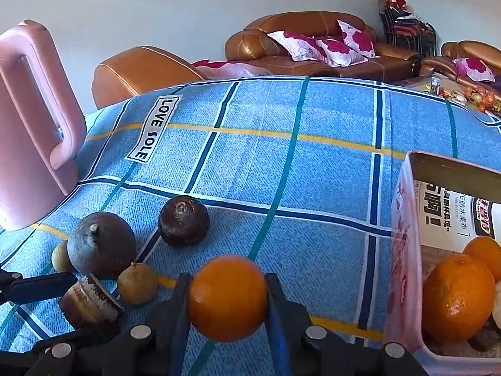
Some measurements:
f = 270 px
**Question:** width check, the dark fruit seen at (x=184, y=219) vs 60 mm: is it wider
Reply YES or NO.
**Answer:** NO

**Question:** I'm about to grab the orange seen at (x=227, y=299). How wide is it? Use mm. Roughly is fine. Just the number.
**Answer:** 31

**Question:** Can you estimate how far the blue checked cloth seen at (x=293, y=164) is from the dark fruit seen at (x=184, y=219)? Use mm. Roughly is fine. Just the number.
**Answer:** 104

**Question:** depth from camera for the orange seen at (x=227, y=299)
Use mm. Roughly is fine. Just the number.
**Answer:** 96

